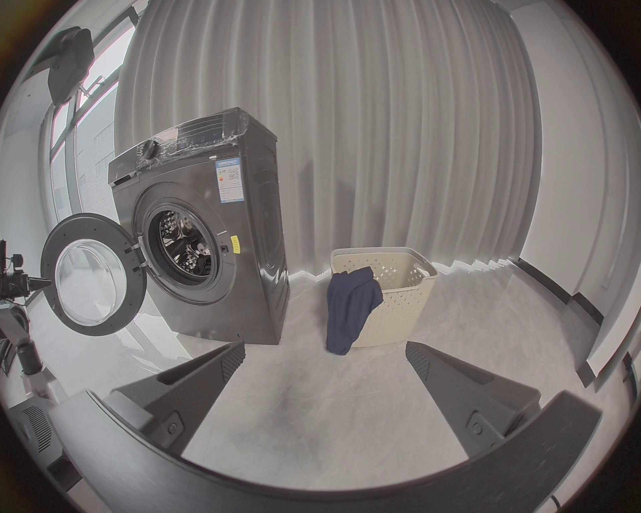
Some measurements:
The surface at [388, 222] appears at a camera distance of 99.8 cm.
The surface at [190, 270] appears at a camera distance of 73.7 cm.
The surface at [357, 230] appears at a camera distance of 103.1 cm.
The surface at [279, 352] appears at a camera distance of 67.3 cm.
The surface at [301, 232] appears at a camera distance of 110.0 cm.
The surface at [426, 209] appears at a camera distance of 99.7 cm.
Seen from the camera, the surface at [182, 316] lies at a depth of 62.5 cm.
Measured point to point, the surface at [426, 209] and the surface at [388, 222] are 29.2 cm apart.
